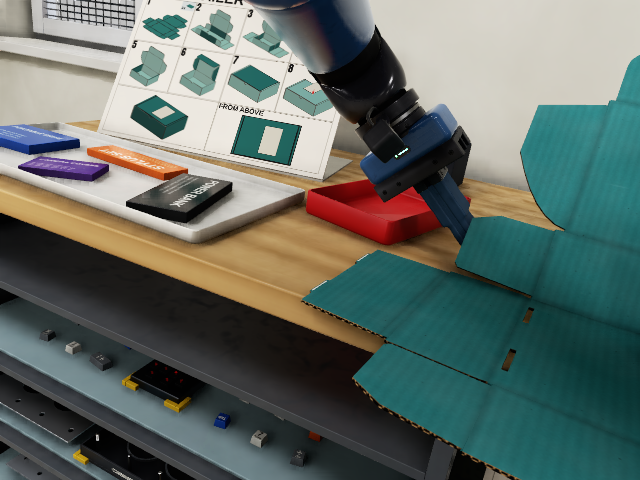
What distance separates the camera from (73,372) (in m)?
0.746

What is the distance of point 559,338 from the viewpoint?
1.318 ft

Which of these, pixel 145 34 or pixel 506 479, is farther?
pixel 145 34

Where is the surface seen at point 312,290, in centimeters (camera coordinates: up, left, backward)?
(-4.3, 0.6, -42.4)

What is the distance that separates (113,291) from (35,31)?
1.799 m

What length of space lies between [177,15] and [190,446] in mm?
715

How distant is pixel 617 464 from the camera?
0.908ft

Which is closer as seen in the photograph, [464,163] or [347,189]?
[347,189]

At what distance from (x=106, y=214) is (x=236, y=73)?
0.405m

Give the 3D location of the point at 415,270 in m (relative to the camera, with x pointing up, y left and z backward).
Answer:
(-0.030, -0.095, -0.492)

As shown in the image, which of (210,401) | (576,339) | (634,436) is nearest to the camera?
(634,436)

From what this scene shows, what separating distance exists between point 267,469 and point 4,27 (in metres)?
2.064

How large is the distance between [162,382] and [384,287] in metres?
0.429

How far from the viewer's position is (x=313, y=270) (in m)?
0.469

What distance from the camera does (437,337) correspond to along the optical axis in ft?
1.242

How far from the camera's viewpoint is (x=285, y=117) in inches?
31.56

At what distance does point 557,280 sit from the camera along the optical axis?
465 millimetres

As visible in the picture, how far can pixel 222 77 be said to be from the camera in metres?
0.841

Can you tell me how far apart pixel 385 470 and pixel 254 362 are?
233mm

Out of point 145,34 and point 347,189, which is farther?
point 145,34

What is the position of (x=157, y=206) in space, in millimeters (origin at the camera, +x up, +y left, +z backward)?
(36, 173, -528)

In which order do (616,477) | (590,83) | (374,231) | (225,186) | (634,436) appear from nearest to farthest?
(616,477)
(634,436)
(374,231)
(225,186)
(590,83)

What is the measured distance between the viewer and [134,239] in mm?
489
